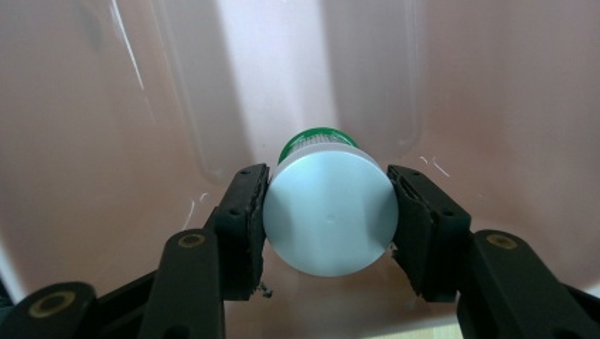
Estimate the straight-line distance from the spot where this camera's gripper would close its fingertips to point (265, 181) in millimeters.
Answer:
28

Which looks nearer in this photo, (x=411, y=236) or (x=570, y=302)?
(x=570, y=302)

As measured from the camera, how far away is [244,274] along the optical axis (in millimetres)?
72

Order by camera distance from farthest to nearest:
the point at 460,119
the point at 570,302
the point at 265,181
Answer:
1. the point at 460,119
2. the point at 265,181
3. the point at 570,302

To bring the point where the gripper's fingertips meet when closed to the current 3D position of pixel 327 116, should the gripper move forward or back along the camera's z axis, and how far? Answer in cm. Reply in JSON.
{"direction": "forward", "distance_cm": 7.0}

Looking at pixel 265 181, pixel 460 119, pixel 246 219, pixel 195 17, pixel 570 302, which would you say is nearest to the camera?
pixel 570 302

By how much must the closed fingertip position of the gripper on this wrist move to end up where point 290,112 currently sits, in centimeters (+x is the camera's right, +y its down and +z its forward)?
(-1.4, -4.2, 6.8)

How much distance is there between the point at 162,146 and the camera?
7.14 inches

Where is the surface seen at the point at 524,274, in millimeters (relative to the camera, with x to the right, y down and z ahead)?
(40, 19, 54)

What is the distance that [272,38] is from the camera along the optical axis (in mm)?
168

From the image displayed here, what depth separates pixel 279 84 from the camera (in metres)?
0.175

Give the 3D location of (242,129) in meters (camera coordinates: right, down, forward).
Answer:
(-0.033, -0.024, 0.182)

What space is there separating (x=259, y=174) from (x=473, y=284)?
0.059 meters

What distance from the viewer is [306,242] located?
8.5 cm

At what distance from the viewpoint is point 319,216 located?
0.272 ft

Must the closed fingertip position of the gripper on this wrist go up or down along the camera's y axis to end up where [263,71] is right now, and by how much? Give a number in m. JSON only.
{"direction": "up", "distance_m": 0.064}

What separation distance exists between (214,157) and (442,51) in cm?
14.6

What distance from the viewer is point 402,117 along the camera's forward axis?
0.606ft

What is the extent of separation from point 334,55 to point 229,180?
9.7cm

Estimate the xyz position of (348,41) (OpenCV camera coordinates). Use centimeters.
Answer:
(2.8, -7.2, 17.1)

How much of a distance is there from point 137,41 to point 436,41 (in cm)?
16.5

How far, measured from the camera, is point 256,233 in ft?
0.253

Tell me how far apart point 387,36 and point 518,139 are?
10.6 cm

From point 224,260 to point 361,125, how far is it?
136mm

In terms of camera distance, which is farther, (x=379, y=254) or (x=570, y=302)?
(x=379, y=254)

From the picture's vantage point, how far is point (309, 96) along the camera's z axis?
0.178m
